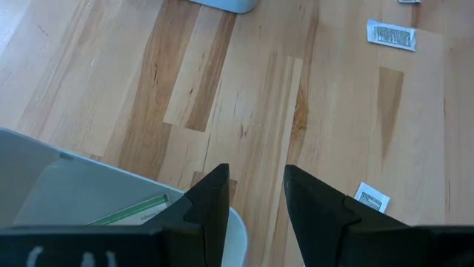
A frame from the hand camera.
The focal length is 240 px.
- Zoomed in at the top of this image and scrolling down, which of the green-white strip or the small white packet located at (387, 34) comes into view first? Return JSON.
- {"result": "the small white packet"}
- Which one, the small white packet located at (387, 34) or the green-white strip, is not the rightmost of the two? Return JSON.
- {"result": "the green-white strip"}
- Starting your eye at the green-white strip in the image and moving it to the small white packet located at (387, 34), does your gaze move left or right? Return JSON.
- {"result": "right"}
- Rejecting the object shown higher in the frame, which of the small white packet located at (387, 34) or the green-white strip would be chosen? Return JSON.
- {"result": "the green-white strip"}
